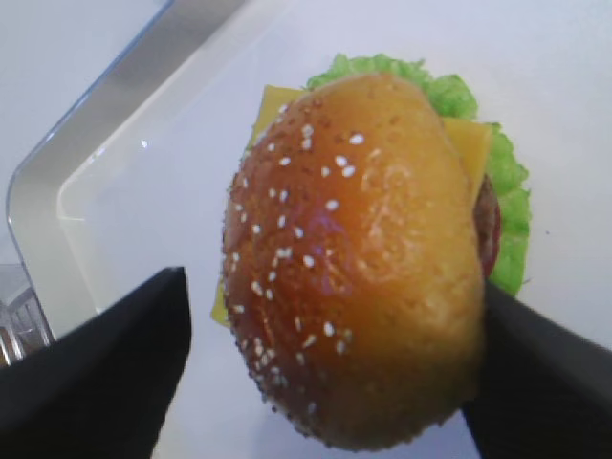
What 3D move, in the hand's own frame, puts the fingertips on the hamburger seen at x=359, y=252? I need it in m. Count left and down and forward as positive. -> [-0.008, -0.032, -0.028]
